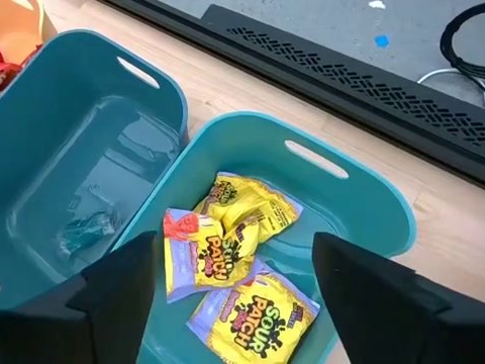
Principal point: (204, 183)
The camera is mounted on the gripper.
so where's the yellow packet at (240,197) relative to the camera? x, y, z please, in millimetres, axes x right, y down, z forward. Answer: 28, 10, 247
